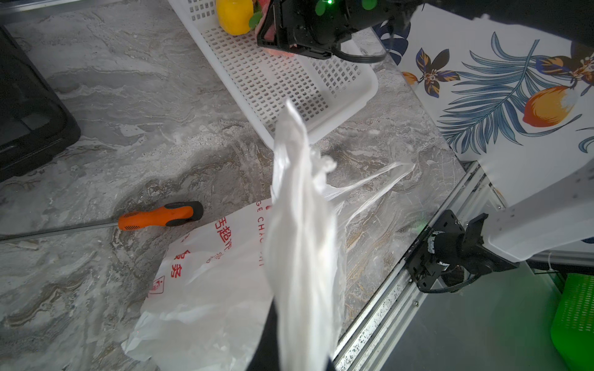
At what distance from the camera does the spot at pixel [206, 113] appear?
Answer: 38.2 cm
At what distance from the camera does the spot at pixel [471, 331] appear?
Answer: 47.0 cm
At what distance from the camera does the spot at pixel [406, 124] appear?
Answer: 55.7 cm
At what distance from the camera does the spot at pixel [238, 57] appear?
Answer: 42.6 cm
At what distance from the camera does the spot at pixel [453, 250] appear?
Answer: 42.5 cm
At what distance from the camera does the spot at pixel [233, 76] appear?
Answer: 41.4 cm
